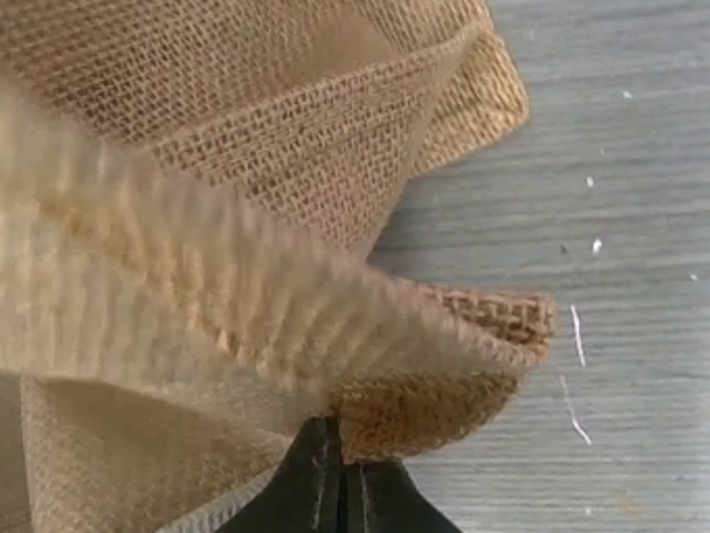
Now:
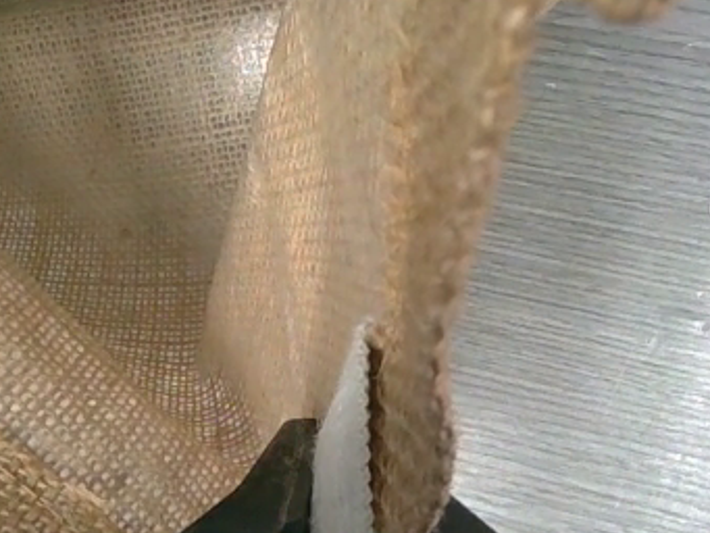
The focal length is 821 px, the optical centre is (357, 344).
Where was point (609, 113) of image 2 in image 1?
hidden
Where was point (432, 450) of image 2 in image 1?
moved
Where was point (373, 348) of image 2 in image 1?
moved
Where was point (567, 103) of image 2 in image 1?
hidden
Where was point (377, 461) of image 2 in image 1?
on the gripper
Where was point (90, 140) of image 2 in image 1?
out of view
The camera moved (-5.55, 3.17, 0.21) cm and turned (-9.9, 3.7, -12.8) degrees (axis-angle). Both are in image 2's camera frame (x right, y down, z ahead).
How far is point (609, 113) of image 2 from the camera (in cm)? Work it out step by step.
In image 1: hidden, so can't triangulate
Estimated depth ≈ 22.8 cm
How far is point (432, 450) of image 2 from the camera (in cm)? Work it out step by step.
In image 1: it moved, so can't triangulate
Estimated depth ≈ 8.4 cm
